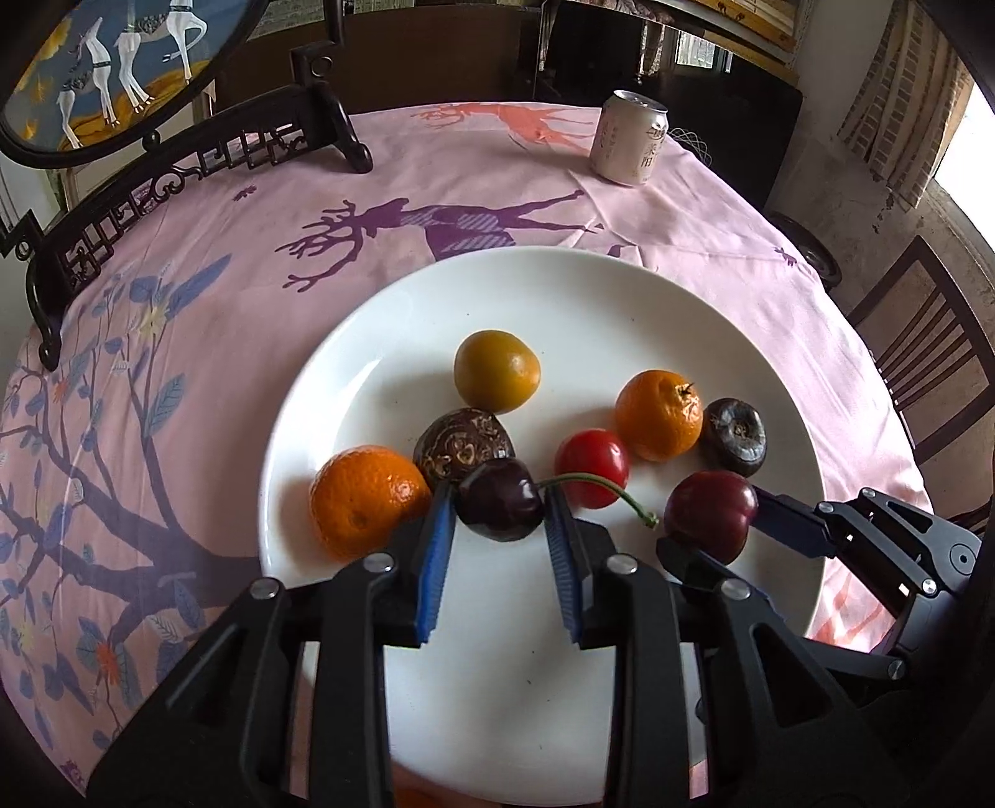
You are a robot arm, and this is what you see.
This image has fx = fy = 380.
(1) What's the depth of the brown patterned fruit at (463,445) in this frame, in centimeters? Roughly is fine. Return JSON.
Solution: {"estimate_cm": 14}
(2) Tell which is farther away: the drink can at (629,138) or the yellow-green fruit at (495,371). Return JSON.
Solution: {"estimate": "drink can"}
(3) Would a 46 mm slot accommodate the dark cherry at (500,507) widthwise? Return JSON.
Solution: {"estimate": true}
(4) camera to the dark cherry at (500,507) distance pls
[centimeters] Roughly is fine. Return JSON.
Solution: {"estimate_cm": 11}
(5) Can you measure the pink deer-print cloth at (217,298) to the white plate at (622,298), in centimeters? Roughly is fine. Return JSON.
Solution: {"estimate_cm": 26}
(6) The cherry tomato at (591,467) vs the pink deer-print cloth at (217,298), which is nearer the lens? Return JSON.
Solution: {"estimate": "cherry tomato"}
